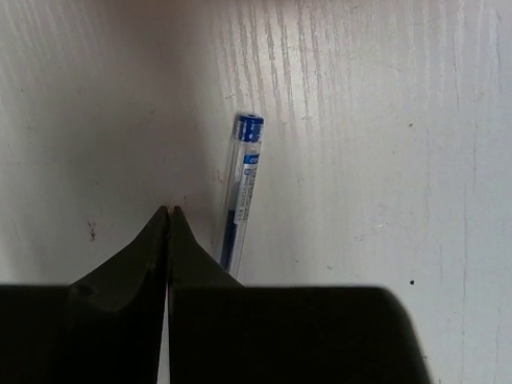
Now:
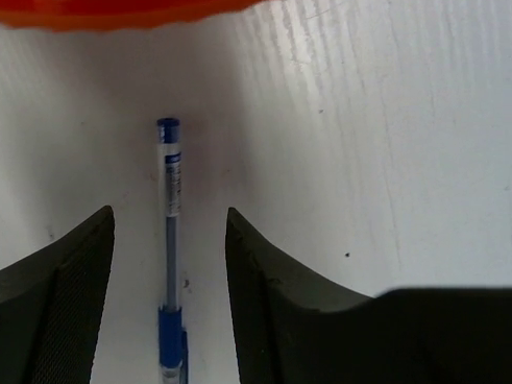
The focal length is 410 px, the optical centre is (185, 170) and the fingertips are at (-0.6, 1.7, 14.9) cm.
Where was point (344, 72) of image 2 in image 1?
[441, 86]
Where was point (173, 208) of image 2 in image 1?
[242, 214]
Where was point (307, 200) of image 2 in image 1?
[379, 219]
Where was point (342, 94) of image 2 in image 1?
[436, 108]
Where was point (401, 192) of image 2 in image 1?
[478, 219]
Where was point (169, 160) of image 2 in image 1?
[248, 160]
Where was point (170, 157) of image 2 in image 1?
[250, 157]
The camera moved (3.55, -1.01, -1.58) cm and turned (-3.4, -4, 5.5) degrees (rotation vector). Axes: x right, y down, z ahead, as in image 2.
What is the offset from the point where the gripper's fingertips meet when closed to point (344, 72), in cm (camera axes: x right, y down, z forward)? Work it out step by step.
Match in image 1: (441, 86)
Lens distortion: small
With the camera's turn undone = (441, 86) rotated by (3.4, 4, -5.5) degrees = (476, 28)
Disparity in x = 476 − 344 = 132 px
Pixels from centre = 476 − 185 = 291 px
Depth = (focal length × move right − pixels from centre × move ahead) ÷ disparity = (410 × 3.55 − 291 × (-1.58)) ÷ 132 = (1455.5 − (-459.78)) ÷ 132 = 1915.28 ÷ 132 = 14.5 cm
Right of the camera = (x − centre x) × depth ÷ focal length = (344 − 185) × 14.5 ÷ 410 = 5.6 cm
Down from the camera = (y − centre y) × depth ÷ focal length = (72 − 170) × 14.5 ÷ 410 = -3.5 cm
From the fingertips = (right, down, depth) − fingertips = (5.6, -3.5, 14.5) − (-0.6, 1.7, 14.9) = (6.2, -5.2, -0.4) cm
Between the fingers? no
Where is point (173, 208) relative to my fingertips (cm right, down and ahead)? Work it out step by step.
Match in image 1: (242, 214)
Lens distortion: small
With the camera's turn undone = (242, 214) rotated by (3.4, 4, -5.5) degrees = (274, 183)
Disparity in x = 274 − 173 = 101 px
Pixels from centre = 274 − 185 = 89 px
Depth = (focal length × move right − pixels from centre × move ahead) ÷ disparity = (410 × 3.55 − 89 × (-1.58)) ÷ 101 = (1455.5 − (-140.62)) ÷ 101 = 1596.12 ÷ 101 = 15.8 cm
Right of the camera = (x − centre x) × depth ÷ focal length = (173 − 185) × 15.8 ÷ 410 = -0.5 cm
Down from the camera = (y − centre y) × depth ÷ focal length = (208 − 170) × 15.8 ÷ 410 = 1.5 cm
From the fingertips = (right, down, depth) − fingertips = (-0.5, 1.5, 15.8) − (-0.6, 1.7, 14.9) = (0.1, -0.2, 0.9) cm
Between the fingers? maybe
